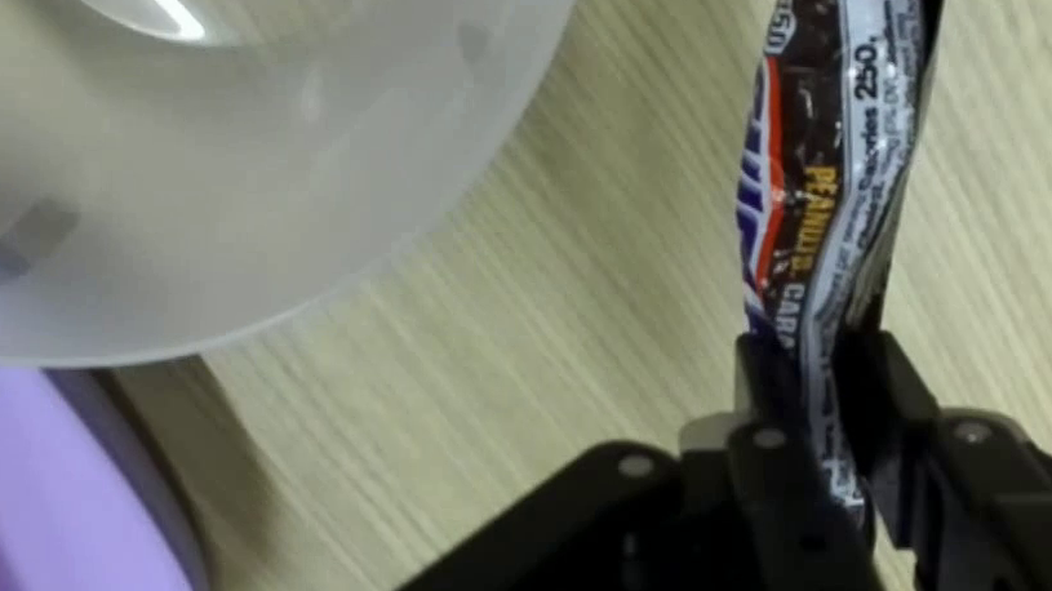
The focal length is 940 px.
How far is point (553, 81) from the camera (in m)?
0.241
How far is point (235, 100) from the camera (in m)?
0.239
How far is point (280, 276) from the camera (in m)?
0.178
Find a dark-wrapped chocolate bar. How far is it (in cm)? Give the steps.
Position in the image: (842, 80)
Edges: (740, 176), (899, 201)
Size in the image = sqrt((899 - 740)^2 + (201 - 176)^2) = 161 px
Physical size: about 2.5 cm
Distance = focal length * physical size / size in the image = 940 * 2.5 / 161 = 14.6 cm
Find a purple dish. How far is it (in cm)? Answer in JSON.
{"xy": [50, 496], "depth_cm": 27.6}
